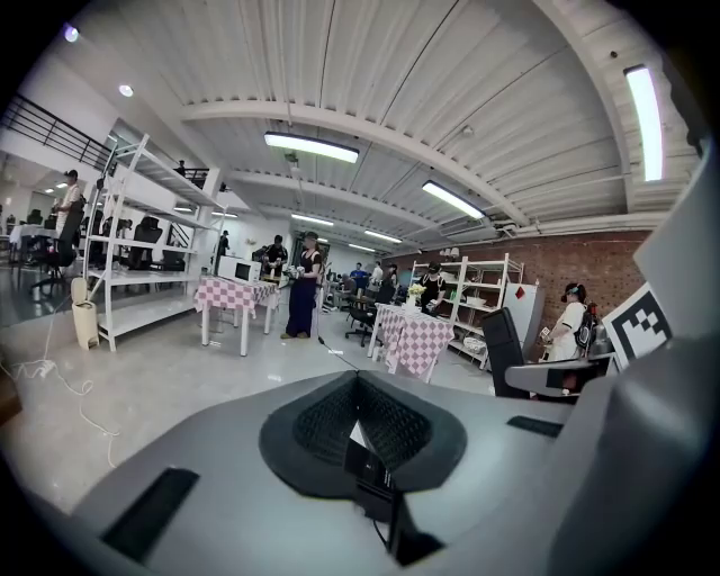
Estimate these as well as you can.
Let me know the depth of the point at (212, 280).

about 1.45m

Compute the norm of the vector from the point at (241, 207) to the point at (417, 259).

about 5.77m

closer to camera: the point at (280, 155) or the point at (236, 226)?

the point at (280, 155)

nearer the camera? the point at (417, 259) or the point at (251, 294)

the point at (251, 294)

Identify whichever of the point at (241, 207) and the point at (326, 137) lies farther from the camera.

the point at (241, 207)

